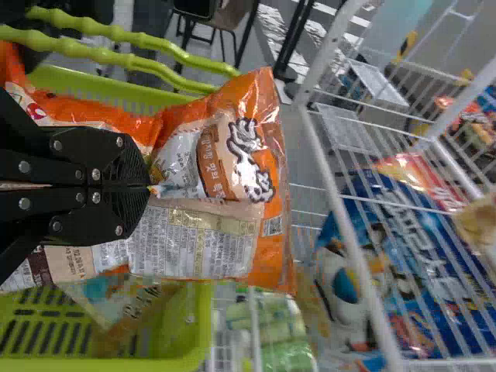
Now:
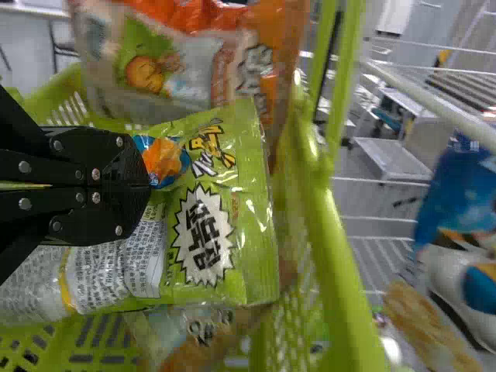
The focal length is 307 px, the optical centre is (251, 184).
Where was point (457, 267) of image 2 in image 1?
[334, 267]
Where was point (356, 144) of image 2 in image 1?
[316, 110]
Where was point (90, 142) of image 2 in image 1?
on the gripper
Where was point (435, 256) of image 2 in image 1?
[324, 257]
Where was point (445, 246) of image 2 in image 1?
[332, 250]
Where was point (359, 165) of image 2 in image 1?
[316, 132]
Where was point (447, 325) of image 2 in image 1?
[319, 303]
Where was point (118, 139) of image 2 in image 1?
on the gripper
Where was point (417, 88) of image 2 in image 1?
[320, 161]
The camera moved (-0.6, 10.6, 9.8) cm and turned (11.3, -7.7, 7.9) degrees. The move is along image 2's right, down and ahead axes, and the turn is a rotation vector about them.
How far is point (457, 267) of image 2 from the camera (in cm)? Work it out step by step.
Same point in image 1: (334, 267)
Lens distortion: small
Without the rotation = (334, 267) rotated by (-11.3, 7.7, -7.9) degrees = (405, 326)
Shift in y = 326 - 267 = 59 px
Pixels from centre = 326 - 184 = 142 px
Depth = (focal length * move down - pixels from centre * move ahead) / shift = (307 * 10.6 - 142 * 9.8) / 59 = (3254.2 - 1391.6) / 59 = 1862.6 / 59 = 31.6 cm
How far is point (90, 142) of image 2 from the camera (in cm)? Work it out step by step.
Same point in image 1: it moves with the camera, so can't triangulate
Depth: about 12.7 cm
